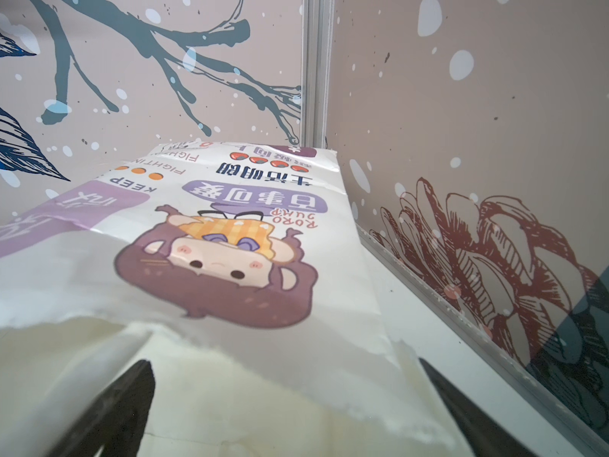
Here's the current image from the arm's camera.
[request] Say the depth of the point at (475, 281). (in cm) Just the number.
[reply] 30
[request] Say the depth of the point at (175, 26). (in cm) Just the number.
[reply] 36
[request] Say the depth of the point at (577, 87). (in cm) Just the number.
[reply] 19
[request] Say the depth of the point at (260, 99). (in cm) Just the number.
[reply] 46
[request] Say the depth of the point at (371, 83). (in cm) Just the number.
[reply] 36
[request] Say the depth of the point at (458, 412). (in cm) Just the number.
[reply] 7
